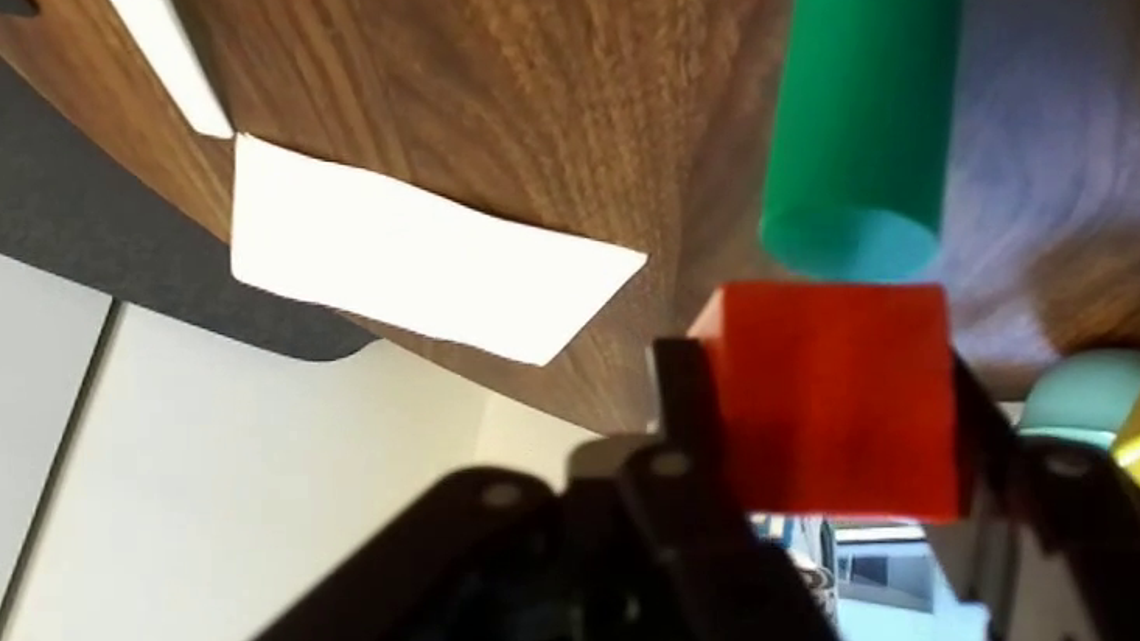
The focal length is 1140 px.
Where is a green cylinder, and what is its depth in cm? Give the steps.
Location: (870, 70)
Edges: (780, 79), (952, 96)
Span in pixels = √((952 - 780)² + (96 - 79)²) = 173 px
Actual span ≈ 2.7 cm
Depth = focal length · actual span / span in pixels = 1140 · 2.7 / 173 = 17.8 cm
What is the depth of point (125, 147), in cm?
34.4
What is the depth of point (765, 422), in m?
0.14
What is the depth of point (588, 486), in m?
0.13
